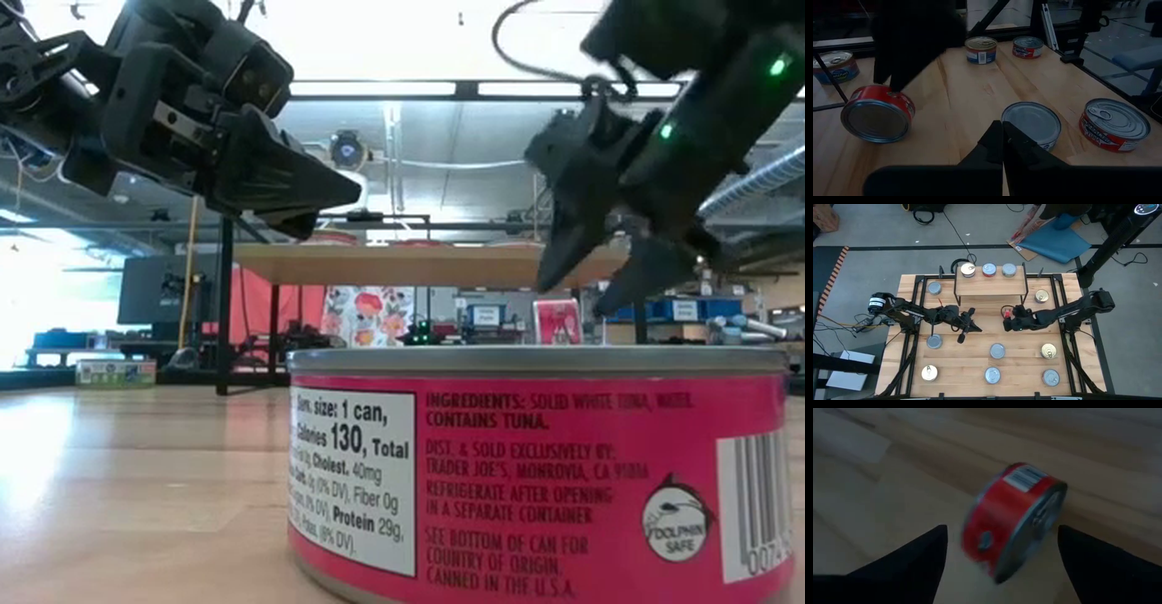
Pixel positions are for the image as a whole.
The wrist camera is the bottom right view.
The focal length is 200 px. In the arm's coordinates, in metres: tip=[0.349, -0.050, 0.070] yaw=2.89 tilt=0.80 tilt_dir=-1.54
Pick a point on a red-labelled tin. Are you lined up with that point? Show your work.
Red-labelled tin: pixel (1014, 521)
Spot straight below the gripper: (1006, 532)
Offset right in the image ≈ 0.005 m
Offset up in the image ≈ 0.005 m
Image right, in the arm's axes = (cos(yaw), sin(yaw)) = (cos(2.89), sin(2.89)) = (-0.969, 0.249)
Image up, in the arm's axes = (-sin(yaw), cos(yaw)) = (-0.249, -0.969)
Move = offset right * image right + offset up * image up = 0.005 * (-0.969, 0.249) + 0.005 * (-0.249, -0.969) = (-0.006, -0.004) m
New position = tip + move = (0.349, -0.050) + (-0.006, -0.004) = (0.343, -0.054) m
Distance to move = sqrt((-0.006)^2 + (-0.004)^2) = 0.007 m
Lined up (within 0.02 m)? 0.007 < 0.02, so yes
